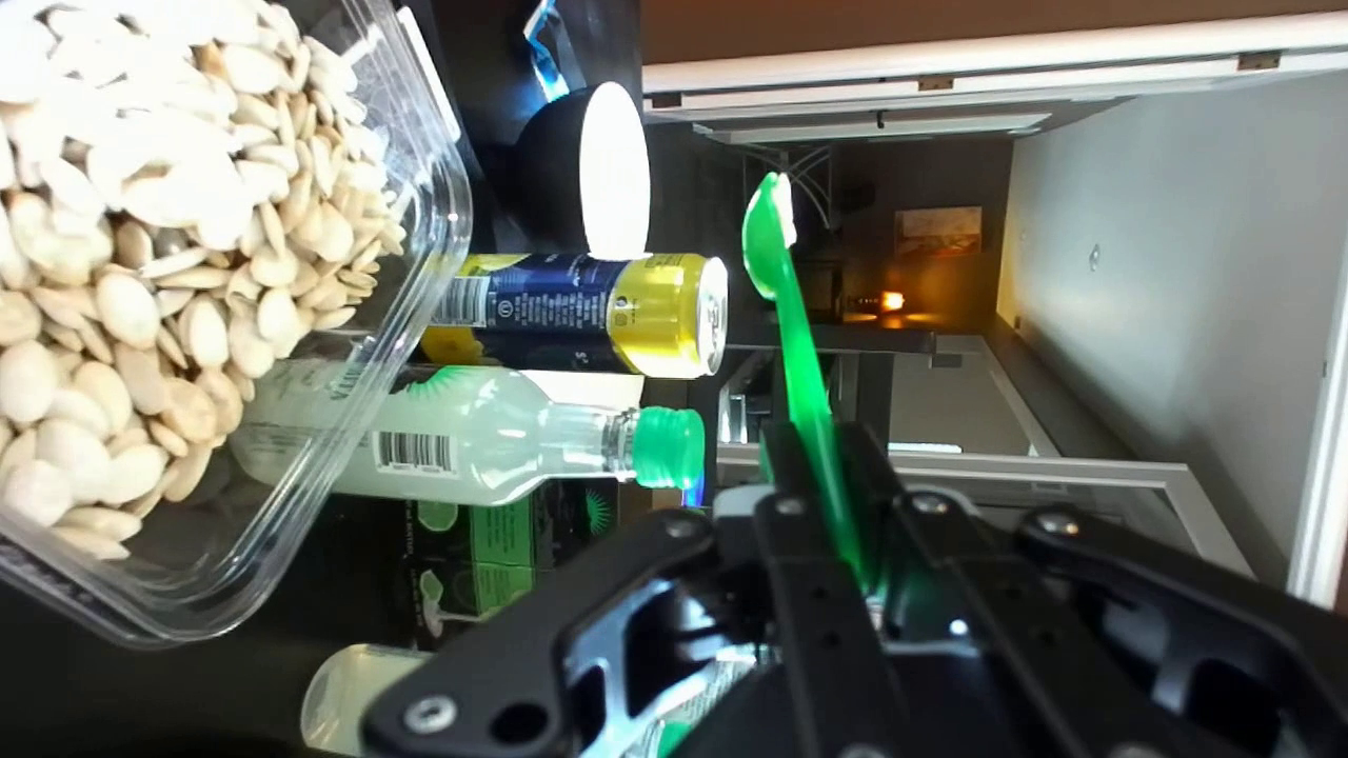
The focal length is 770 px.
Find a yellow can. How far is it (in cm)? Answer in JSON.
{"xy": [540, 312], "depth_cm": 34.9}
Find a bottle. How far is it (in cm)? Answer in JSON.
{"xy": [470, 438], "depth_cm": 24.8}
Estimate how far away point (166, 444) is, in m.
0.204
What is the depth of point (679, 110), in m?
2.165
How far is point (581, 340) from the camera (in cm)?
34.7
